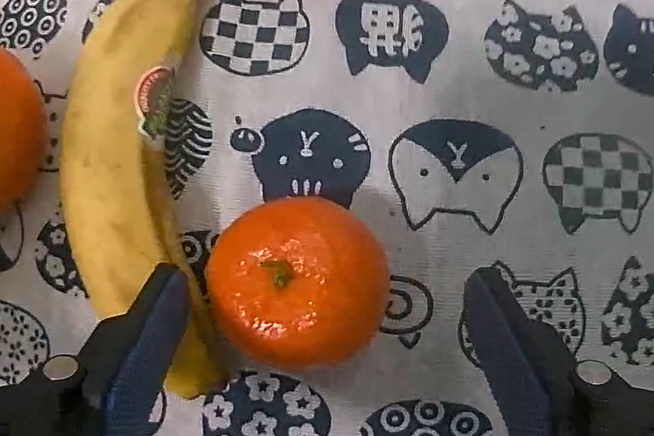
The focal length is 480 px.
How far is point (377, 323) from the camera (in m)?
0.112
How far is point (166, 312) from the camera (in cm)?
9.7
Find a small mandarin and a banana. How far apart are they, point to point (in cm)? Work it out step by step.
Small mandarin: pixel (295, 280), depth ≈ 10.6 cm
Banana: pixel (116, 147), depth ≈ 13.1 cm
Gap in the image plane ≈ 6.2 cm
Depth gap = 13.1 − 10.6 = 2.5 cm
Straight-line distance = √(gap in the image plane² + depth gap²) = √(6.2² + 2.5²) = 6.7 cm
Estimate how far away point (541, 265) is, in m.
0.136
